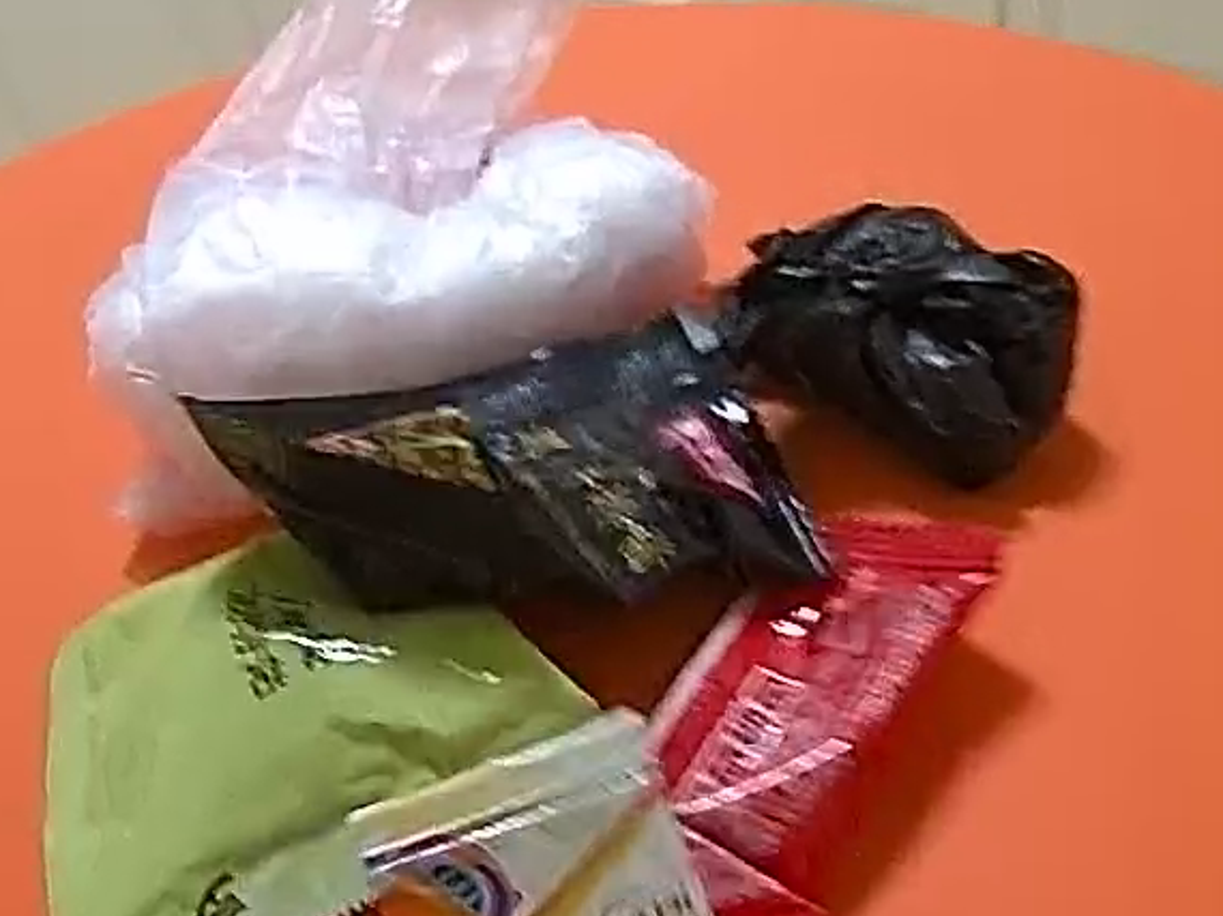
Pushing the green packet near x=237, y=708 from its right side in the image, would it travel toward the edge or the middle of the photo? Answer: The edge
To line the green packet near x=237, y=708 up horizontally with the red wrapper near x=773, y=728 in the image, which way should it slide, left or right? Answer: Right
